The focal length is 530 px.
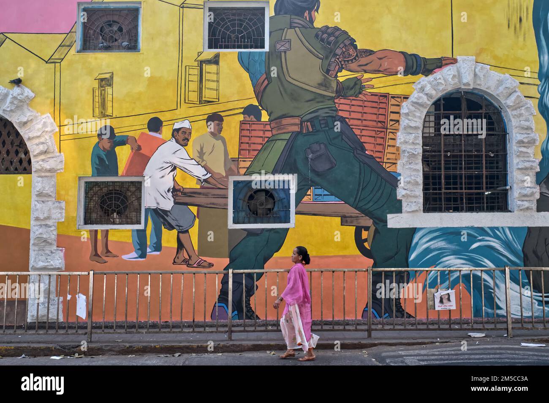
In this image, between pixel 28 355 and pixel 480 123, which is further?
pixel 480 123

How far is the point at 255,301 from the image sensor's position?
887 centimetres

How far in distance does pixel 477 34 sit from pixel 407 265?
4794 mm

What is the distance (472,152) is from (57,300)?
8.21 m

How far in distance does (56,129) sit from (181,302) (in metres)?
4.42

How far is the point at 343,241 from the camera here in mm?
10234

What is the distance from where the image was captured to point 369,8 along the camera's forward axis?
10.5m

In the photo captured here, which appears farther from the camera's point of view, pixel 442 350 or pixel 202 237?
pixel 202 237

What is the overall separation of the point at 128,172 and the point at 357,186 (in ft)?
14.7

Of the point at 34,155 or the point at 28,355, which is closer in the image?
the point at 28,355

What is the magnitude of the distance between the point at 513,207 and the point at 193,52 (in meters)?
7.01

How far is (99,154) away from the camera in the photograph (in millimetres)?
10297

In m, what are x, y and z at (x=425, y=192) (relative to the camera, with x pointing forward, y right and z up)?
(10.52, 3.02, 0.19)

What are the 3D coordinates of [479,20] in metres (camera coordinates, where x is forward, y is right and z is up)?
(10.48, 4.06, 3.60)

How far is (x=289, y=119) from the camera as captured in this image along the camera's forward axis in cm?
1034

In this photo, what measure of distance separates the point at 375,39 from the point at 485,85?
7.70ft

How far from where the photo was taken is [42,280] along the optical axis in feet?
33.2

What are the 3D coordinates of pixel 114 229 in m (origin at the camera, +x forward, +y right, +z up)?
(10.23, -3.10, -0.54)

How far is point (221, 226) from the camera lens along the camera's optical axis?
10242 mm

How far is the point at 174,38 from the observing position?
34.1ft

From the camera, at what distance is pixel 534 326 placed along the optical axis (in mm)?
8898
